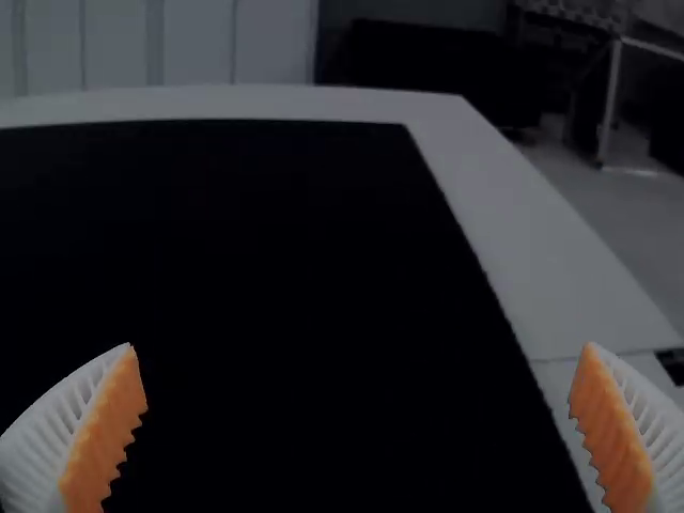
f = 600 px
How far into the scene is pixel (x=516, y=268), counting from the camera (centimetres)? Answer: ~57.7 cm
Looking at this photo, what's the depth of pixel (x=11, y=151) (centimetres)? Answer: ~70.1 cm
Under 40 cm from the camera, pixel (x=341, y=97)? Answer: no
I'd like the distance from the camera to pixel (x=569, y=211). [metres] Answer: ~0.716 m
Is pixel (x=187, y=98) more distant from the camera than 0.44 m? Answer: yes
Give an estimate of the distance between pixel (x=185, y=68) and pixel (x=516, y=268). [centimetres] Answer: ~310.7 cm
